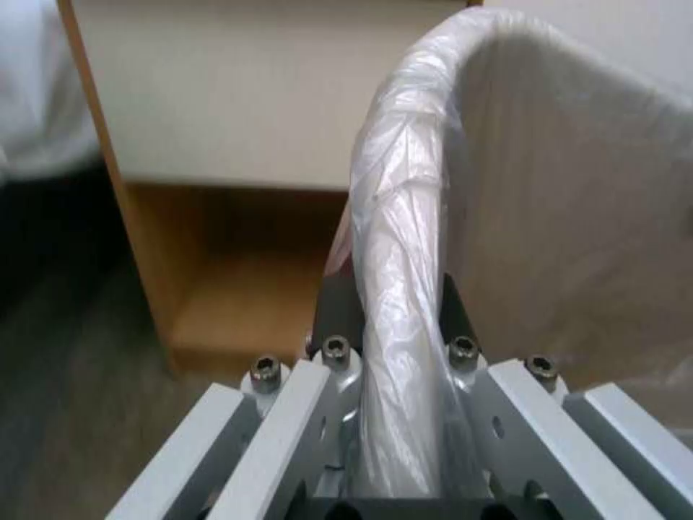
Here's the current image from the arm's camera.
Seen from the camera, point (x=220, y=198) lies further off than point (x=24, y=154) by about 337 millimetres.
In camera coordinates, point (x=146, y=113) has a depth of 365 millimetres.
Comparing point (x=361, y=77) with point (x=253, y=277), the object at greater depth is point (x=253, y=277).
